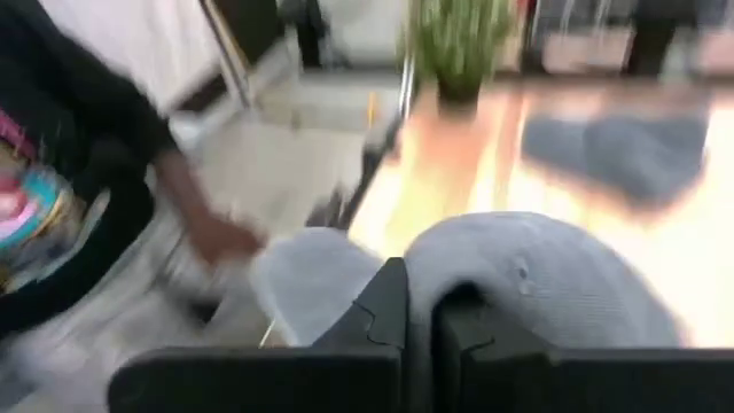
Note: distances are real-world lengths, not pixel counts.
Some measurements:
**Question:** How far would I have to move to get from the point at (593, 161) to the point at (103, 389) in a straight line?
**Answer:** Around 32.6 in.

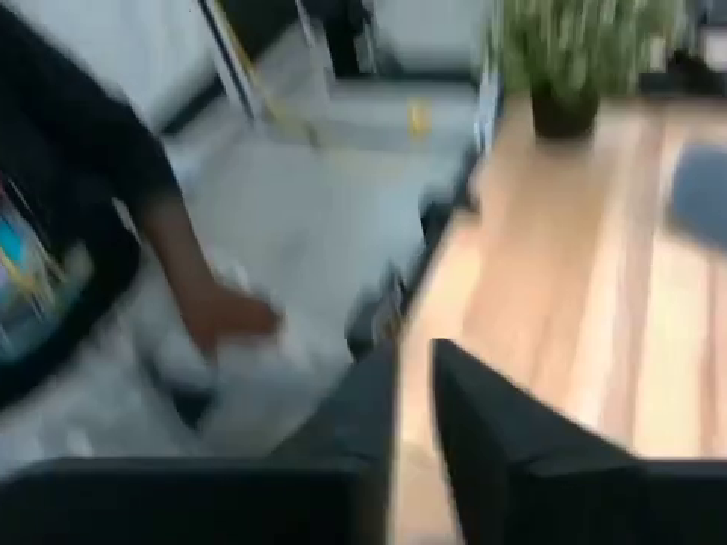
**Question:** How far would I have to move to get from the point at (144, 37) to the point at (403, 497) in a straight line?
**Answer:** Around 92.6 in.

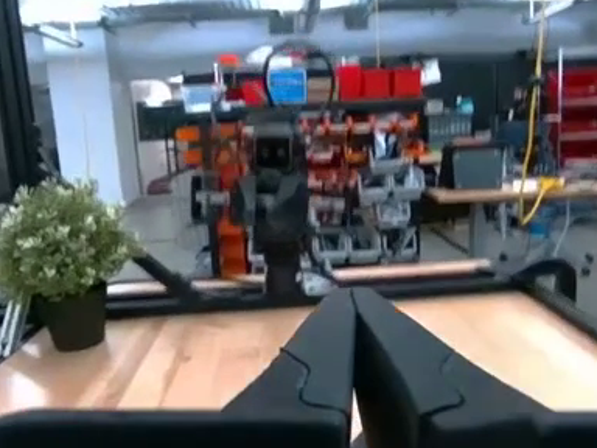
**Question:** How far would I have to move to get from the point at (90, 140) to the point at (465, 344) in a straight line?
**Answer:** Around 188.2 in.

